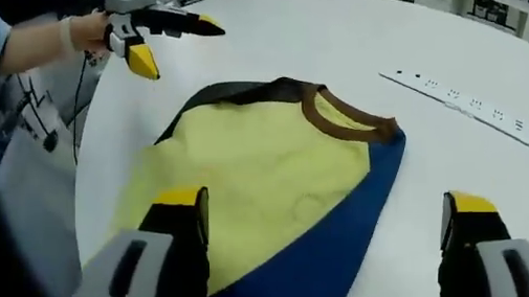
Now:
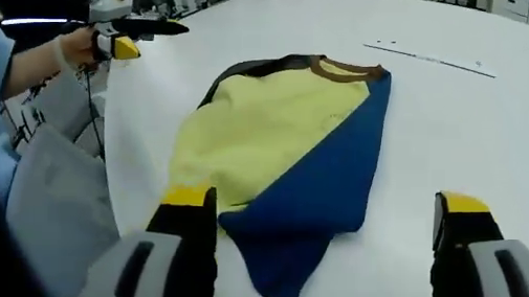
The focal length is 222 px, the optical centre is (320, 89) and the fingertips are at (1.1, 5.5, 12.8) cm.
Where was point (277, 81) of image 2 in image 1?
[255, 118]
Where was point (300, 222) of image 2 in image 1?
out of view
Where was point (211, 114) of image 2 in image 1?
[164, 158]
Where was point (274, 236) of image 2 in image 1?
out of view
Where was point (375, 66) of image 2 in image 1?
[387, 118]
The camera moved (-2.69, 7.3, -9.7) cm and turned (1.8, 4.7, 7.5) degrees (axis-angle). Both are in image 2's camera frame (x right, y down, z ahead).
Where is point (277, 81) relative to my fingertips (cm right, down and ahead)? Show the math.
Same point in image 1: (255, 118)
Lens distortion: small
Without the rotation = (255, 118) rotated by (-1.8, -4.7, -7.5) degrees = (239, 136)
Disparity in y = 136 - 81 = 55 px
Pixels from centre = 136 - 89 = 47 px
Depth = (focal length * move down - pixels from centre * move ahead) / disparity = (222 * 7.3 - 47 * (-9.7)) / 55 = (1620.6 - (-455.9)) / 55 = 2076.5 / 55 = 37.8 cm
Right of the camera ≈ -7.6 cm
Down from the camera ≈ -1.4 cm
From the fingertips = (right, down, depth) - fingertips = (-7.6, -1.4, 37.8) - (1.1, 5.5, 12.8) = (-8.7, -6.9, 25.0) cm
Between the fingers? no
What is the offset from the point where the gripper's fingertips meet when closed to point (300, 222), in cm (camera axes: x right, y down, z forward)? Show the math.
Same point in image 1: out of view, so can't triangulate
Estimated depth ≈ 14.4 cm
Right of the camera ≈ -1.5 cm
Down from the camera ≈ 10.0 cm
From the fingertips = (right, down, depth) - fingertips = (-1.5, 10.0, 14.4) - (1.1, 5.5, 12.8) = (-2.6, 4.5, 1.6) cm
Between the fingers? no
